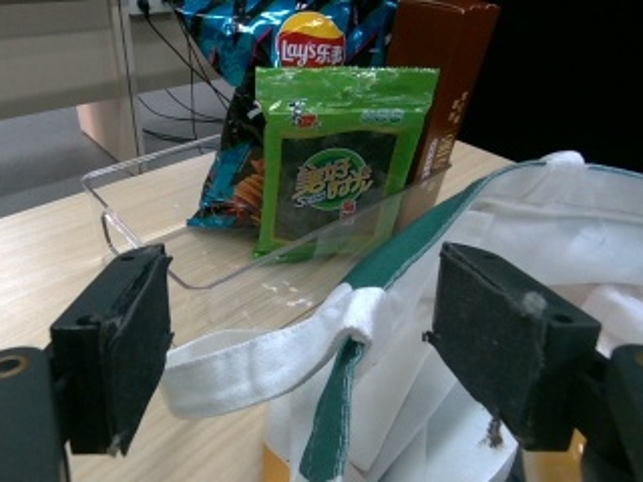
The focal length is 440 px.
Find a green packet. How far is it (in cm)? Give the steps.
Pixel: (344, 113)
Endpoints: (344, 250), (346, 67)
Size in pixels = √((346 - 344)² + (250 - 67)²) = 183 px
True size ≈ 12.3 cm
Depth = focal length × true size / size in pixels = 440 × 12.3 / 183 = 29.6 cm
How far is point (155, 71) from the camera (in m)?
1.584
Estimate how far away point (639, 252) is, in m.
0.270
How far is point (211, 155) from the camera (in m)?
0.384
